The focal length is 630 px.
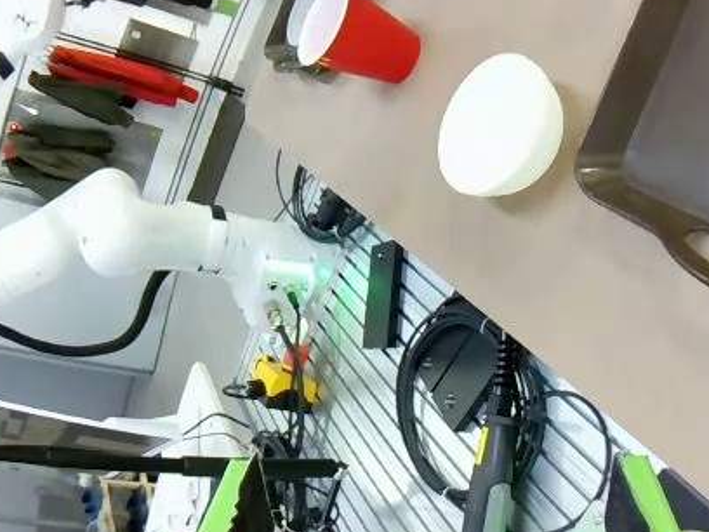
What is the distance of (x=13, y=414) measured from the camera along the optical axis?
94.3 centimetres

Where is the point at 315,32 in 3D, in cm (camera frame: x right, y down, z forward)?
(-4.5, -24.7, 63.9)

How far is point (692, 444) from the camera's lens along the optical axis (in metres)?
0.32

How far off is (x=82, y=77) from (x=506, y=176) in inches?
151.09

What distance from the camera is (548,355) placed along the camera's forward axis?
429mm

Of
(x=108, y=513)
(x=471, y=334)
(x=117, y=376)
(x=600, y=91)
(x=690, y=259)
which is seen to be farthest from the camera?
(x=117, y=376)

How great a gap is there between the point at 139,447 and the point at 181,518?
25.5 centimetres

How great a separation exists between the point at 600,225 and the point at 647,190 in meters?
0.04

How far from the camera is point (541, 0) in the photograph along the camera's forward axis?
506 millimetres

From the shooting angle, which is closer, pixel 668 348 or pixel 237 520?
pixel 237 520

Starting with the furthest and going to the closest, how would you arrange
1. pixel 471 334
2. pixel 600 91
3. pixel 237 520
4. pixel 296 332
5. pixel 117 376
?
pixel 117 376, pixel 296 332, pixel 471 334, pixel 600 91, pixel 237 520

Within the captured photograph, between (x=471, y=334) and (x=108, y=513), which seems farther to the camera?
(x=108, y=513)

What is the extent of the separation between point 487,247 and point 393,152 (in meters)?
0.20

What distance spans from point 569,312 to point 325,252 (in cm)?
63.5

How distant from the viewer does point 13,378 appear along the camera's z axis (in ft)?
13.09

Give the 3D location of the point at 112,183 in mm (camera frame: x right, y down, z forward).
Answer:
(-355, -121, 873)

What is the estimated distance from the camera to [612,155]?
40.1 centimetres

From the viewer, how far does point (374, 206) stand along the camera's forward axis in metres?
0.67

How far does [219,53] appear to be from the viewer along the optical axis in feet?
13.27

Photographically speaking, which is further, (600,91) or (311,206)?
(311,206)

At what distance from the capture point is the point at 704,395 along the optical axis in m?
0.32

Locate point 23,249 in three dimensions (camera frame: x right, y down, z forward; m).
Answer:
(-0.476, -0.027, 0.822)

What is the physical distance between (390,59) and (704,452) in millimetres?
493
